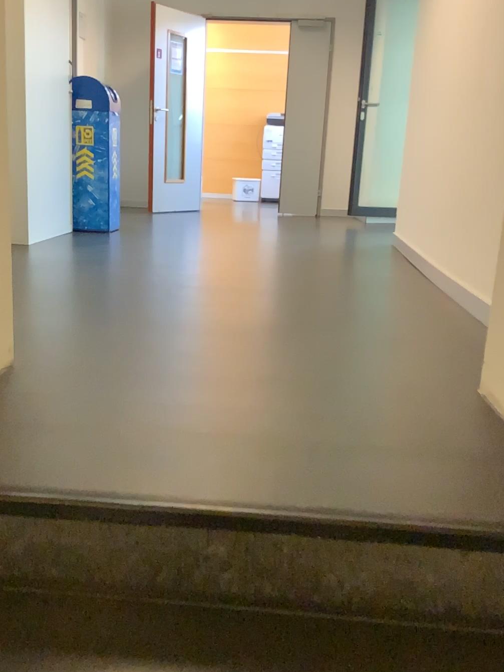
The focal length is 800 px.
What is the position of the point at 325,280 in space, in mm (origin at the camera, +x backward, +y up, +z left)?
(-3850, 265, -349)

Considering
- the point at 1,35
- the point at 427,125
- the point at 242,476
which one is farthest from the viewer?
the point at 427,125

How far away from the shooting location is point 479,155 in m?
3.51

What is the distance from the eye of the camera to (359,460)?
152 cm

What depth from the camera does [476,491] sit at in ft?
4.68

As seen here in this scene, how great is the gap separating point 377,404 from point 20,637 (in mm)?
1015

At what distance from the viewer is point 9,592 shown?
50.4 inches

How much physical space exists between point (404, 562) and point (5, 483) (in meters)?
0.67

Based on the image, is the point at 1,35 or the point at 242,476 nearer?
the point at 242,476

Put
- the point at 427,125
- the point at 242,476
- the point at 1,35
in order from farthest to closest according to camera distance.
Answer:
the point at 427,125
the point at 1,35
the point at 242,476

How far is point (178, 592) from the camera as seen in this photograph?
1300 mm

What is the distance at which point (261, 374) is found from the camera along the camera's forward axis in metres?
2.11

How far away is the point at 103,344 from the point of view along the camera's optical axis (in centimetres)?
236

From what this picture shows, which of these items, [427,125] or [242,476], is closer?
[242,476]

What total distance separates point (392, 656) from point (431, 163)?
10.2 ft

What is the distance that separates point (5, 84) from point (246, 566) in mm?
1405

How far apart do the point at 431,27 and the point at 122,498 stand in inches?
134

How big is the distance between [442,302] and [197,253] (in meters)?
1.67

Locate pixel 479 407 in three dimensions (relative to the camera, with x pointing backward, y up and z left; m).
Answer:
(-1.90, -0.17, -0.53)

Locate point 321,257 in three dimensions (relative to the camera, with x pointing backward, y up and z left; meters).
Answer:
(-4.74, 0.46, -0.41)

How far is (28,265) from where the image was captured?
385cm

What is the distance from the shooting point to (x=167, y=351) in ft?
7.60
